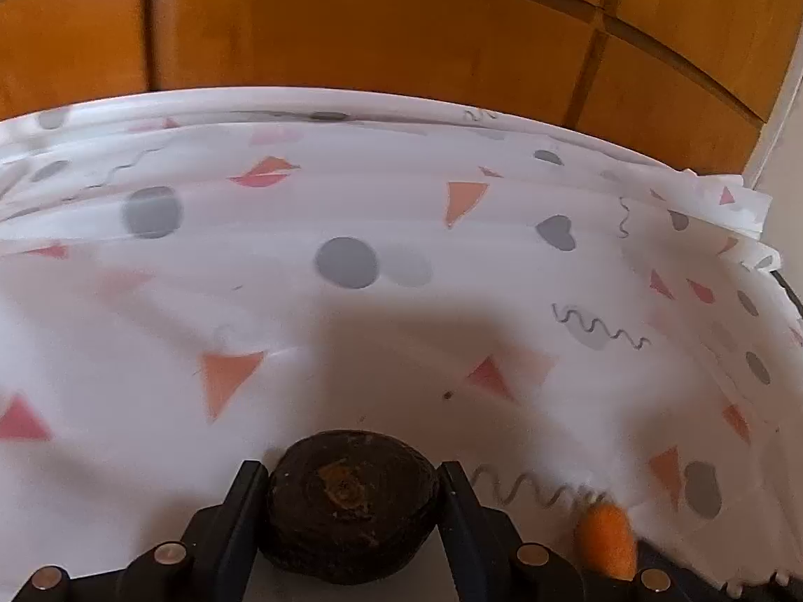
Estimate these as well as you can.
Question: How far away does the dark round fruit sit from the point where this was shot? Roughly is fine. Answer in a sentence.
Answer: Its depth is about 0.10 meters.

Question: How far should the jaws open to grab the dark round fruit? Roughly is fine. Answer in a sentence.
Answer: My estimate is 0.04 meters.

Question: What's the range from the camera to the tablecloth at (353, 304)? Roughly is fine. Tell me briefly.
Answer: Estimated at 0.18 meters.

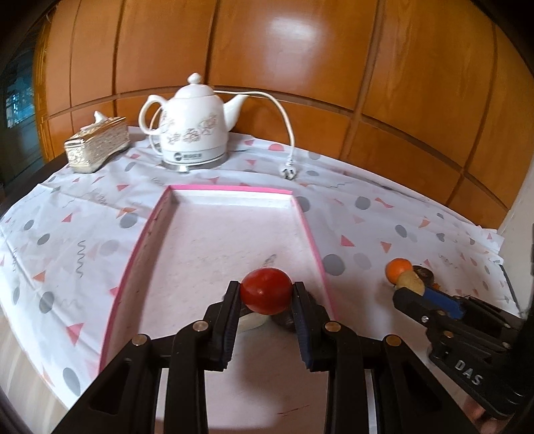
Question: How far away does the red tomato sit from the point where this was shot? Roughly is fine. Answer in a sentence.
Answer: Its depth is about 0.11 meters.

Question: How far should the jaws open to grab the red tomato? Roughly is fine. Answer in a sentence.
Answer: My estimate is 0.03 meters.

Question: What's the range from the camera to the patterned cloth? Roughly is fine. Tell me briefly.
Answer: Estimated at 0.35 meters.

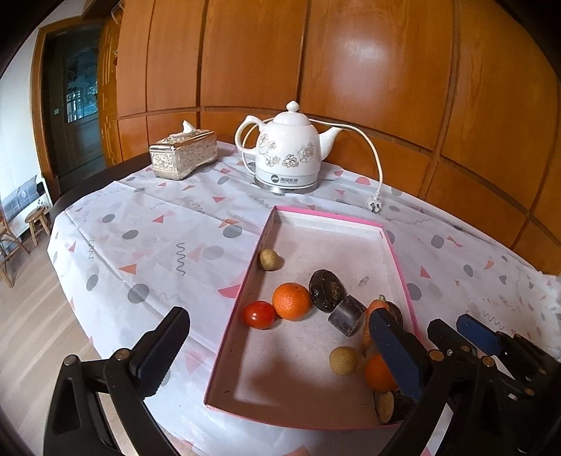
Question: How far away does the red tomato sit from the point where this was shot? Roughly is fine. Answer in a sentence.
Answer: Its depth is about 0.19 meters.

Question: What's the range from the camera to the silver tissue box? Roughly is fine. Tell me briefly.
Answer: Estimated at 0.45 meters.

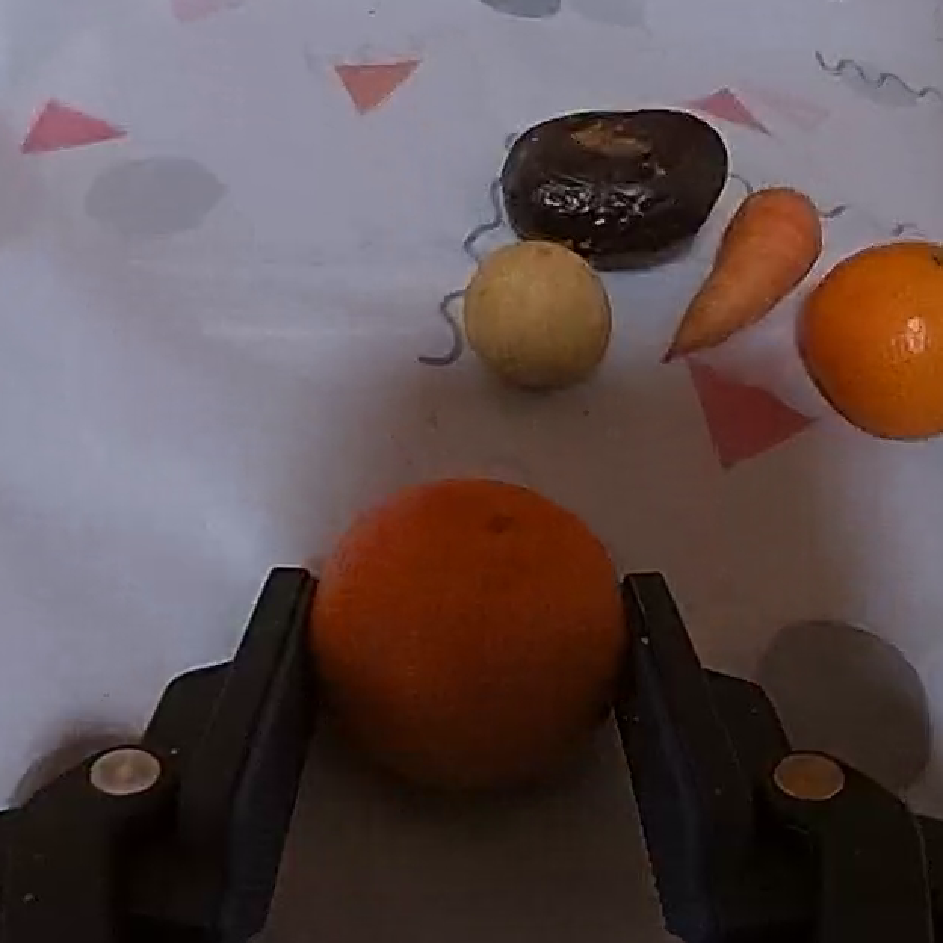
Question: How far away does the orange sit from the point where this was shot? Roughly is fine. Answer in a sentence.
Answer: Its depth is about 0.10 meters.

